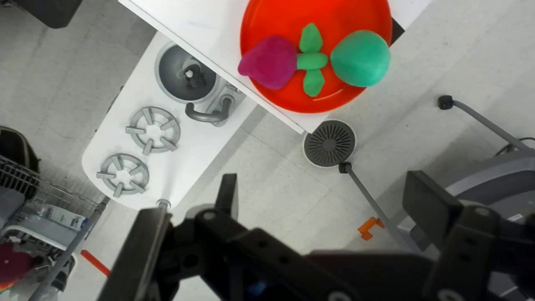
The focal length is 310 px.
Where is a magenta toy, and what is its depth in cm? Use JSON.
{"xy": [269, 62], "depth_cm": 35.3}
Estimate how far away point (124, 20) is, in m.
1.111
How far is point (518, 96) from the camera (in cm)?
130.8
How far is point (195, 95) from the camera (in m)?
0.802
